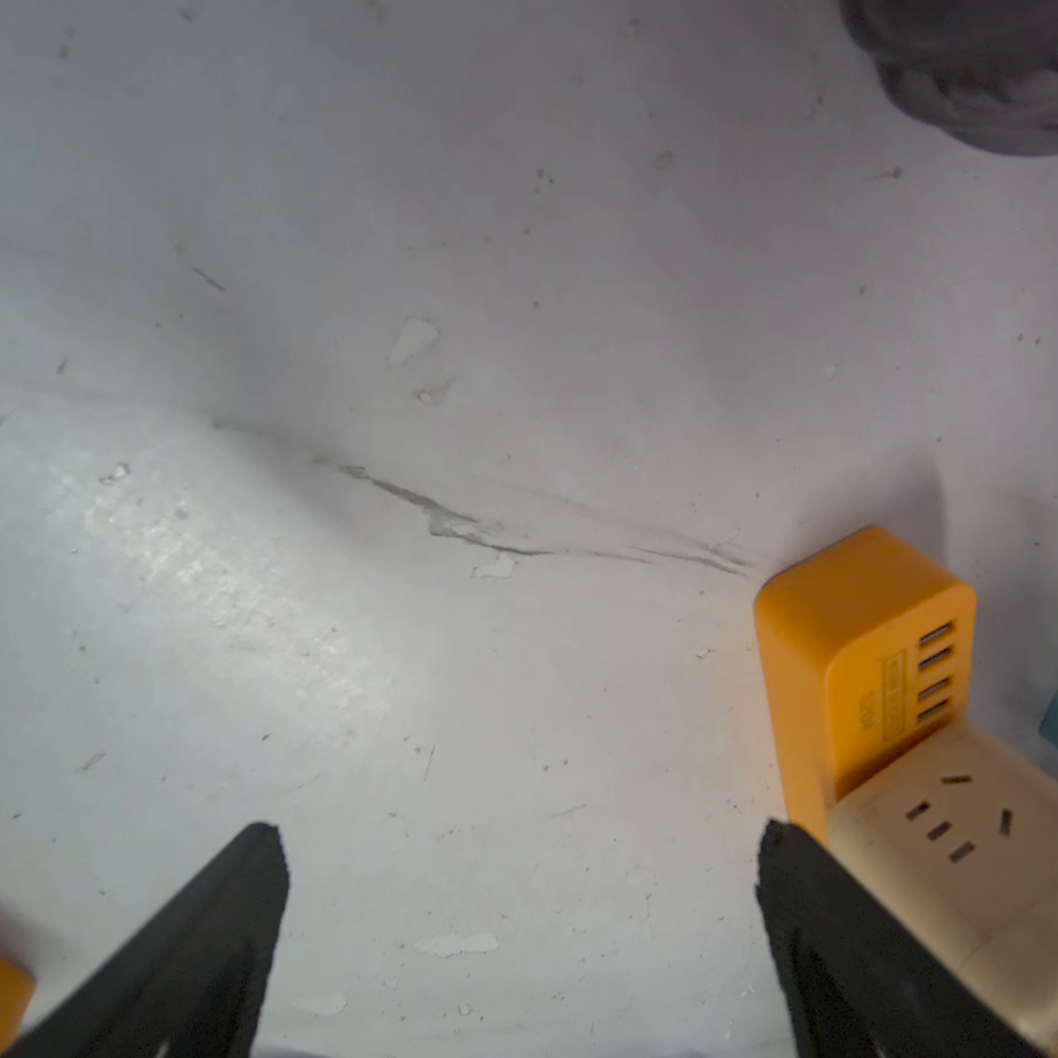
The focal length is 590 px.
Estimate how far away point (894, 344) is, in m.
0.155
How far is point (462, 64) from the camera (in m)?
0.103
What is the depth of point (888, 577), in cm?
16.5
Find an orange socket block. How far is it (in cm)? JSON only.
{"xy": [864, 619], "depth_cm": 15.7}
